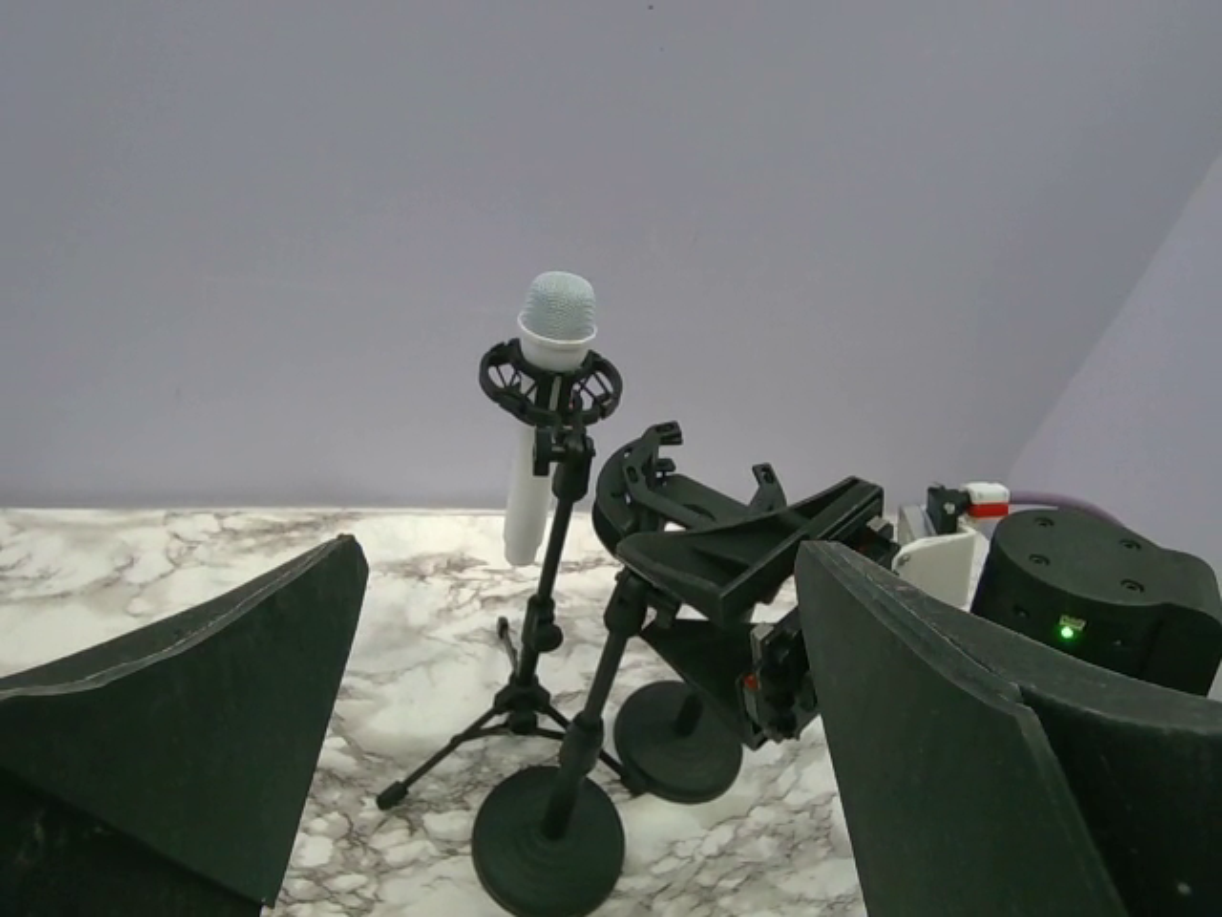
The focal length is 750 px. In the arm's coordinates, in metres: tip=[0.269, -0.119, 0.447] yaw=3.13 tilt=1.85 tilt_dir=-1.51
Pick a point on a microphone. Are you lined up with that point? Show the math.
Microphone: pixel (558, 329)
Going straight down, the gripper lands: below the image
Gap right in the image ~ -0.009 m
Gap up in the image ~ 0.311 m
Image right, in the arm's axes = (cos(yaw), sin(yaw)) = (cos(3.13), sin(3.13)) = (-1.000, 0.012)
Image up, in the arm's axes = (-sin(yaw), cos(yaw)) = (-0.012, -1.000)
Move = gap right * image right + gap up * image up = -0.009 * (-1.000, 0.012) + 0.311 * (-0.012, -1.000) = (0.005, -0.311) m
Goal = tip + move = (0.269, -0.119) + (0.005, -0.311) = (0.274, -0.430) m
Distance to move = sqrt(0.005**2 + (-0.311)**2) = 0.311 m
Lined up (within 0.02 m)? 0.311 >= 0.02, so no
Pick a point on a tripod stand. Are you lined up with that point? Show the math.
Tripod stand: pixel (558, 402)
Going straight down, the gripper lands: below the image
Gap right in the image ~ 0.000 m
Gap up in the image ~ 0.313 m
Image right, in the arm's axes = (cos(yaw), sin(yaw)) = (cos(3.13), sin(3.13)) = (-1.000, 0.012)
Image up, in the arm's axes = (-sin(yaw), cos(yaw)) = (-0.012, -1.000)
Move = gap right * image right + gap up * image up = 0.000 * (-1.000, 0.012) + 0.313 * (-0.012, -1.000) = (-0.004, -0.313) m
Goal = tip + move = (0.269, -0.119) + (-0.004, -0.313) = (0.265, -0.432) m
Distance to move = sqrt((-0.004)**2 + (-0.313)**2) = 0.313 m
Lined up (within 0.02 m)? 0.313 >= 0.02, so no
